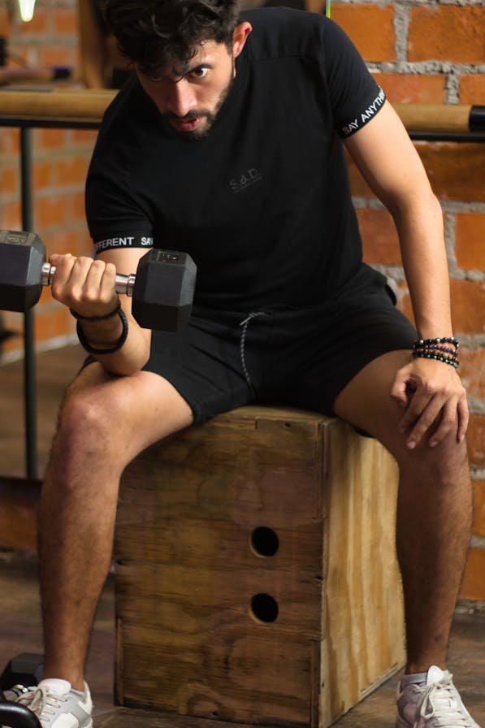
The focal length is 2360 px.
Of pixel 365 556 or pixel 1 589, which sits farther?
pixel 1 589

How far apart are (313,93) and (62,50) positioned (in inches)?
124

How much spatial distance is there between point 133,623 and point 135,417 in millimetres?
461

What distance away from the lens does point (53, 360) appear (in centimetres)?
751

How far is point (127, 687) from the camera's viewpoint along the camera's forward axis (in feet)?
12.4

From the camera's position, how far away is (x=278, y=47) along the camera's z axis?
11.9 feet

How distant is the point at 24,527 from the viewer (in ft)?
16.6

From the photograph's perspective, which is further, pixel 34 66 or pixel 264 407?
pixel 34 66

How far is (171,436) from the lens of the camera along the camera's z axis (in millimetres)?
3632

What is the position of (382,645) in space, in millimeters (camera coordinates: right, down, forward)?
(232, 467, 3915)

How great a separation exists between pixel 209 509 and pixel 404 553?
0.32 meters

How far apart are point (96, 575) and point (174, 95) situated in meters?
0.72

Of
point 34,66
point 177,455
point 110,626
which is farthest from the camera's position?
point 34,66

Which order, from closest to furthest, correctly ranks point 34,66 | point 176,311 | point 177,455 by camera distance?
point 176,311, point 177,455, point 34,66

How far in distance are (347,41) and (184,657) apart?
994mm

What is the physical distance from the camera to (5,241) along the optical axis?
3093mm

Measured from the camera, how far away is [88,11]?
6.44 metres

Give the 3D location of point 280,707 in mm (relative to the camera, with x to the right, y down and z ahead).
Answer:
(59, 527, 3626)

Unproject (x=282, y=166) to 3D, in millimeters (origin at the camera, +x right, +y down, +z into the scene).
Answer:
(61, -303, 3625)

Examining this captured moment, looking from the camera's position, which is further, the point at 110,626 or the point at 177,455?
the point at 110,626

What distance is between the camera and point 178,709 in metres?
3.72

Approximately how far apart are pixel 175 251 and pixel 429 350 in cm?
42

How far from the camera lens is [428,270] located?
3.54 metres
